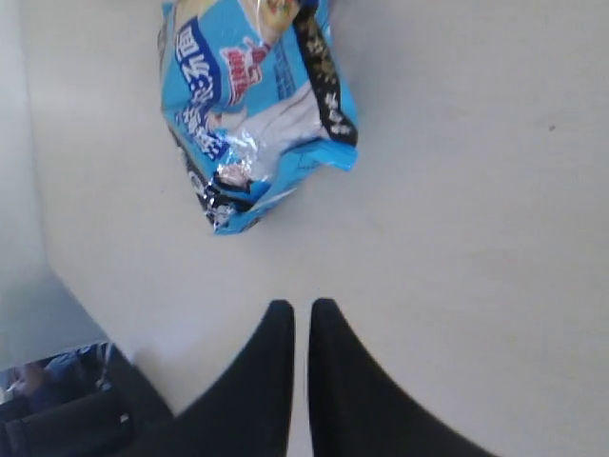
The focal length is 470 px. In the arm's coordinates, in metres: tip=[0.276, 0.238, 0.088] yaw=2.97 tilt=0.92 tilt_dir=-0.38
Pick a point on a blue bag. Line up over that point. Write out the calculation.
Blue bag: pixel (259, 106)
Going straight down, the gripper lands at: (494, 267)
Gap right in the image ≈ -0.087 m
Gap up in the image ≈ 0.058 m
Image right, in the arm's axes = (cos(yaw), sin(yaw)) = (cos(2.97), sin(2.97)) = (-0.985, 0.171)
Image up, in the arm's axes = (-sin(yaw), cos(yaw)) = (-0.171, -0.985)
Move = gap right × image right + gap up × image up = -0.087 × (-0.985, 0.171) + 0.058 × (-0.171, -0.985) = (0.076, -0.072) m
Target = tip + move = (0.276, 0.238) + (0.076, -0.072) = (0.352, 0.166) m
Length of the move = √(0.076² + (-0.072)²) = 0.105 m
Lined up already (within 0.02 m)? 0.105 ≥ 0.02, so no
